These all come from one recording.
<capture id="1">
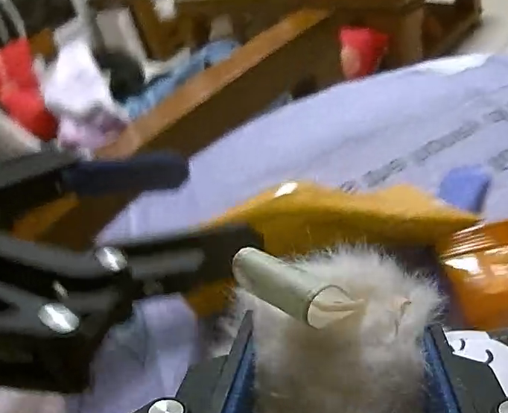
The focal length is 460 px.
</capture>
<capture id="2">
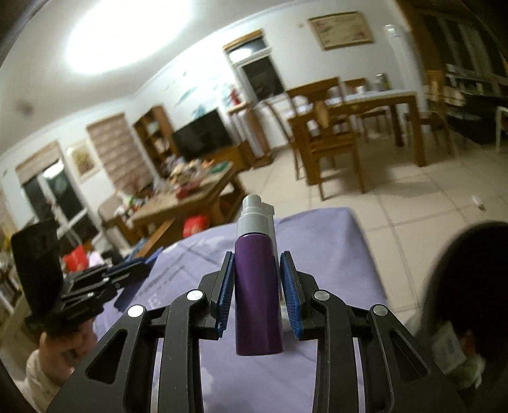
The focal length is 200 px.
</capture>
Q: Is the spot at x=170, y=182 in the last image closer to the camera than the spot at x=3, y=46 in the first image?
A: yes
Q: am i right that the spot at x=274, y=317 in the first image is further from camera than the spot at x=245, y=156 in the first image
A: no
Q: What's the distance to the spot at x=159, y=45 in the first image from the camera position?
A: 2.613 m
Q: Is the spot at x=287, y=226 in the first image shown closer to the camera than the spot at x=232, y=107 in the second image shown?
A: yes
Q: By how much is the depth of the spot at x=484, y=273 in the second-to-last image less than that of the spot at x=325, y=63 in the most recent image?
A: 2.201 m
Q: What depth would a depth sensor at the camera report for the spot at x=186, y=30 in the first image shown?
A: 2.377 m
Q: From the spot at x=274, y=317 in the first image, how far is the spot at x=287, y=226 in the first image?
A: 0.066 m
